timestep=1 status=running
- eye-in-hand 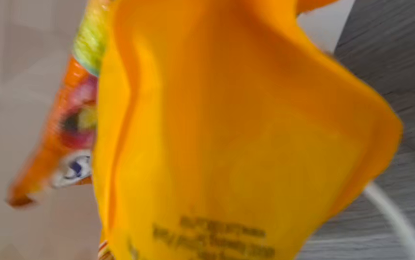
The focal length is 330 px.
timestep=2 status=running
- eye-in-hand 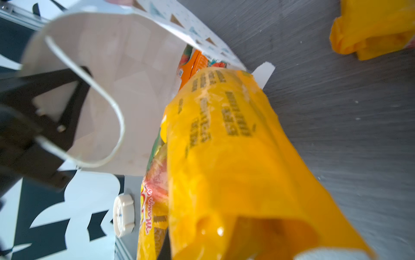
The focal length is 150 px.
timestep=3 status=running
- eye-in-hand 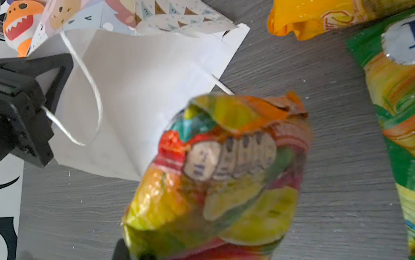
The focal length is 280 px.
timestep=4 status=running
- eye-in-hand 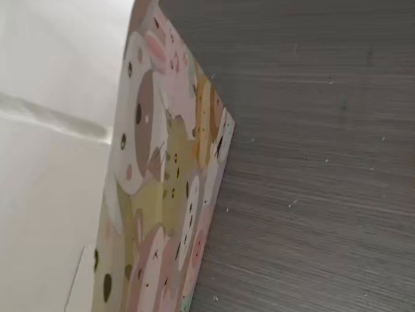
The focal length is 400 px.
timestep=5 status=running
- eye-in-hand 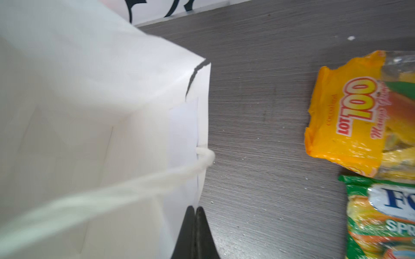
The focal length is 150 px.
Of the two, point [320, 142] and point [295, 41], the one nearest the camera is point [320, 142].
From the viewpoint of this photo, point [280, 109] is 25.8 cm away.
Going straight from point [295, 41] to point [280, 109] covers 12.3 cm.
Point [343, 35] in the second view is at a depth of 11.5 cm.
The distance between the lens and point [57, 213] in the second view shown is 51.3 cm.
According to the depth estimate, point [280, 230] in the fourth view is 34.3 cm from the camera.
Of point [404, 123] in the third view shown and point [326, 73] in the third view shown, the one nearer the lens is point [404, 123] in the third view shown.
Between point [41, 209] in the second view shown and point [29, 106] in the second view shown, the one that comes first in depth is point [29, 106] in the second view shown.
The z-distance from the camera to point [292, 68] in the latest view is 26.1 cm.
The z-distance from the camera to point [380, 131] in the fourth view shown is 32.3 cm.
